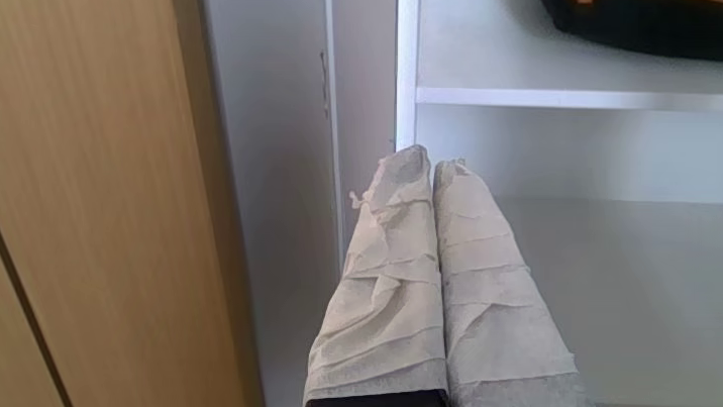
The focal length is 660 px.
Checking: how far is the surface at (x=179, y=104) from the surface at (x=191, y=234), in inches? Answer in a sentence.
The straight-line distance between the surface at (x=179, y=104) and the surface at (x=191, y=234) is 4.2 inches.

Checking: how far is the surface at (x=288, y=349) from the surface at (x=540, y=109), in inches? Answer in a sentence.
The straight-line distance between the surface at (x=288, y=349) and the surface at (x=540, y=109) is 27.0 inches.

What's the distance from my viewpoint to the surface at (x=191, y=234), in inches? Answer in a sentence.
The estimated depth of the surface at (x=191, y=234) from the camera is 19.2 inches.

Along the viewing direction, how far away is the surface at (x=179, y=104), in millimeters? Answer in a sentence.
The surface at (x=179, y=104) is at a depth of 427 millimeters.

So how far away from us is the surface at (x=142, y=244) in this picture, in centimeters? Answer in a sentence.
The surface at (x=142, y=244) lies at roughly 49.4 centimeters from the camera.

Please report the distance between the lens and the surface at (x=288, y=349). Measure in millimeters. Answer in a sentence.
From where the picture was taken, the surface at (x=288, y=349) is about 698 millimeters away.

